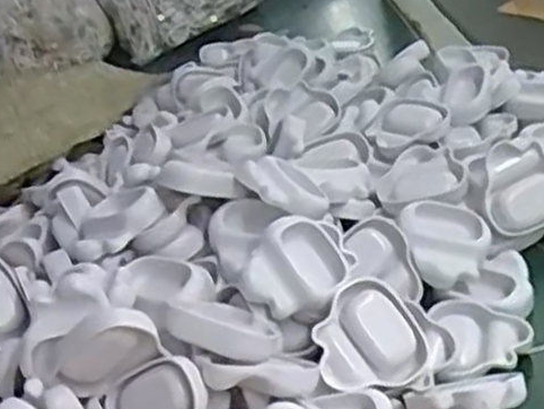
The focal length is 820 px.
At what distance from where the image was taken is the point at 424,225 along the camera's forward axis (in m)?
0.526

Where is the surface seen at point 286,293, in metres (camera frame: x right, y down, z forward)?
(0.008, 0.051, 0.468)

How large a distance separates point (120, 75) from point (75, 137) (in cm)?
10.4

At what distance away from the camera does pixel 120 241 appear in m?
0.501

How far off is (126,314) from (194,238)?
0.401ft

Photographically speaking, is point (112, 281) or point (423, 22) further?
point (423, 22)

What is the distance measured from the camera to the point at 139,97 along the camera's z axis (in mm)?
775

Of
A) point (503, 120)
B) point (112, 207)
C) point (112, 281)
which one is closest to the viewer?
point (112, 281)

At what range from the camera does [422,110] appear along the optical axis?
2.068 feet

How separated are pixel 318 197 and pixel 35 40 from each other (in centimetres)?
53.3

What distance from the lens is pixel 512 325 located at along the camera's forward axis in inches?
18.85

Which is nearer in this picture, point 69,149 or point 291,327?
point 291,327

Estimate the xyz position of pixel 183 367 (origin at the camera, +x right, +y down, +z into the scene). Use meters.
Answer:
(-0.046, 0.084, 0.416)

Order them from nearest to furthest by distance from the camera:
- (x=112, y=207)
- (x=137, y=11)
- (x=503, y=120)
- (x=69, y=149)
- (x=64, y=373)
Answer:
(x=64, y=373), (x=112, y=207), (x=503, y=120), (x=69, y=149), (x=137, y=11)

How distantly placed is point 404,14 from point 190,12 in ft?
0.831

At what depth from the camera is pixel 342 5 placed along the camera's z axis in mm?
1016

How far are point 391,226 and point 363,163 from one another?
3.57 inches

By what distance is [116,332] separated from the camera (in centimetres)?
40.6

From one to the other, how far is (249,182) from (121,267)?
95mm

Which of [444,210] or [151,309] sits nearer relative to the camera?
[151,309]

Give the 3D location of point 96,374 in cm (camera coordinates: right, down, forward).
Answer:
(-9.3, 8.9, 42.6)

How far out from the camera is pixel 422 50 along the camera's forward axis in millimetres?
734

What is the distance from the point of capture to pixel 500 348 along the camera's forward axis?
18.36 inches
